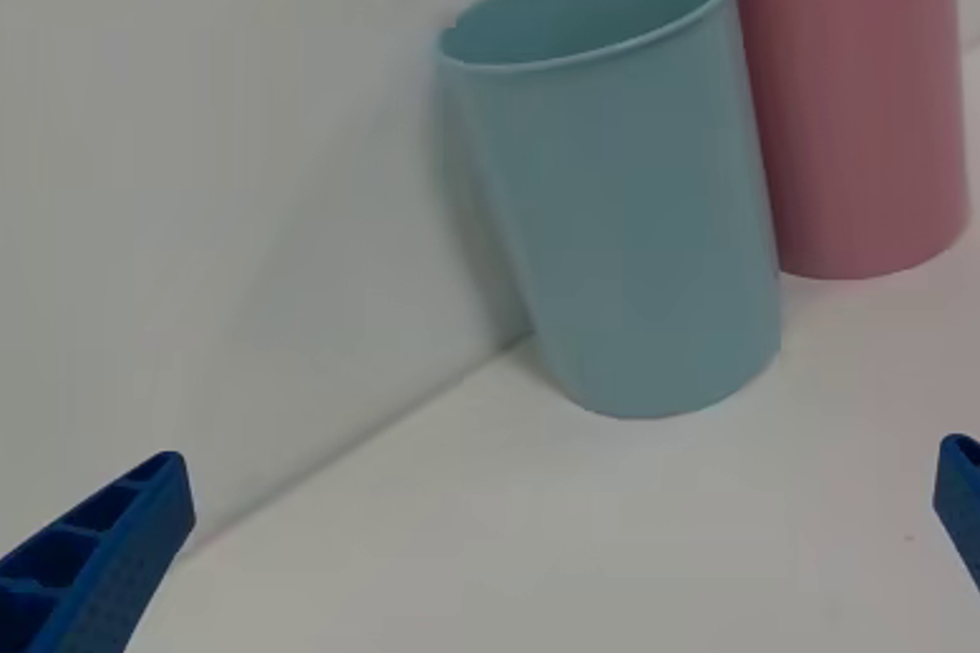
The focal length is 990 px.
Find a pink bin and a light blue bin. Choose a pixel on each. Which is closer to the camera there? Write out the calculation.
Pink bin: pixel (847, 6), depth ≈ 53.6 cm
Light blue bin: pixel (615, 142), depth ≈ 47.7 cm
Depths: 47.7 < 53.6
Answer: light blue bin
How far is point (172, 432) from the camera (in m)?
0.54
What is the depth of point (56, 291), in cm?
48.8
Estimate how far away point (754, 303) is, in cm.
55.2
